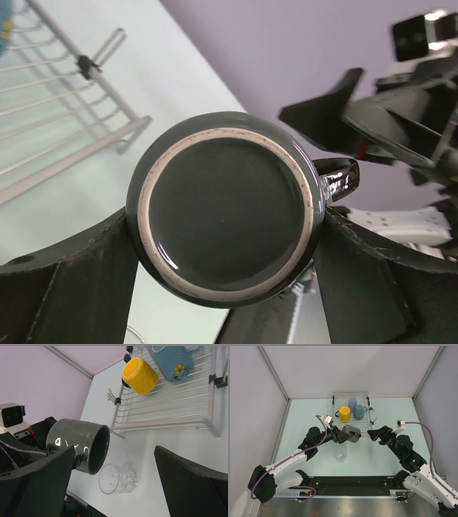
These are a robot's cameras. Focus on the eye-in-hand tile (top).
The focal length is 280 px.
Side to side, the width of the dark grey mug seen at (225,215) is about 82 millimeters.
